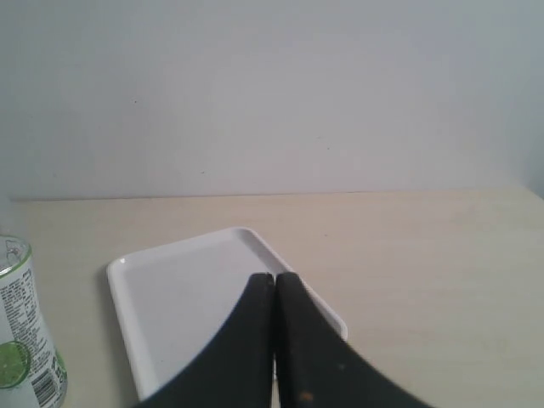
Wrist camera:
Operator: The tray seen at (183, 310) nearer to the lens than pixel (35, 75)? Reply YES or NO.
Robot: YES.
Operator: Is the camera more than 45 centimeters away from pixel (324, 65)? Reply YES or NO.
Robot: YES.
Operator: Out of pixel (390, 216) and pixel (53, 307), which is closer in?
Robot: pixel (53, 307)
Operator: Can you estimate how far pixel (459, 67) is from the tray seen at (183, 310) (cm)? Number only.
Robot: 50.2
